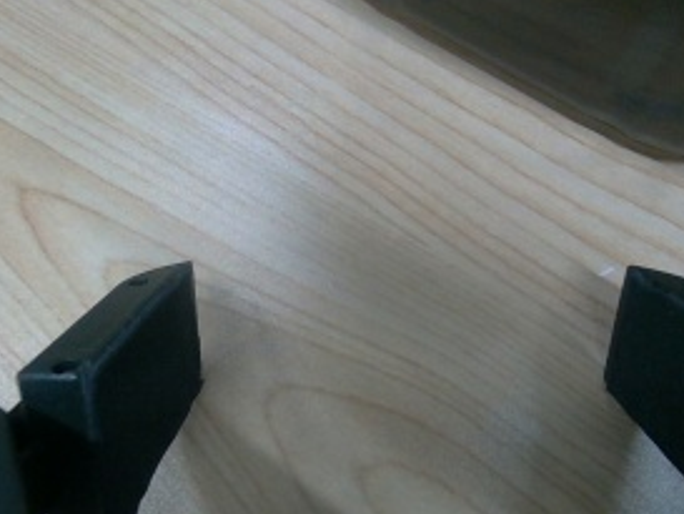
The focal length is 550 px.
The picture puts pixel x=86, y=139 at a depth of 131 mm.
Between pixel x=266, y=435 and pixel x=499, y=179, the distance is 75 mm.
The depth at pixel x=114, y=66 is 144 mm.
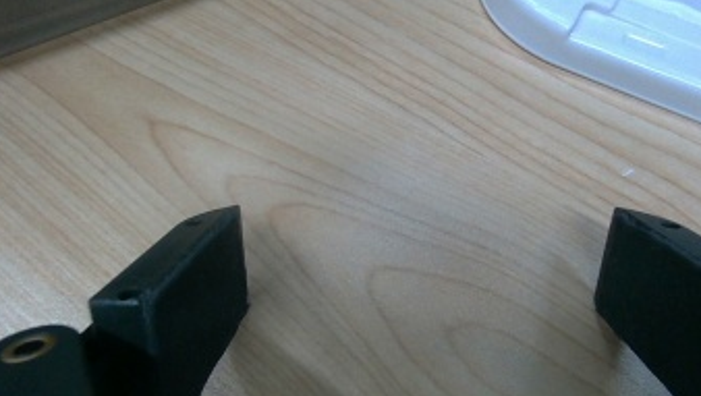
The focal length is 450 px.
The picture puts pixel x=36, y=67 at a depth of 143 mm.
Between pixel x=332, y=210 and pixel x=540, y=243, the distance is 51 mm.
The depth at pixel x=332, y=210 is 112 mm.
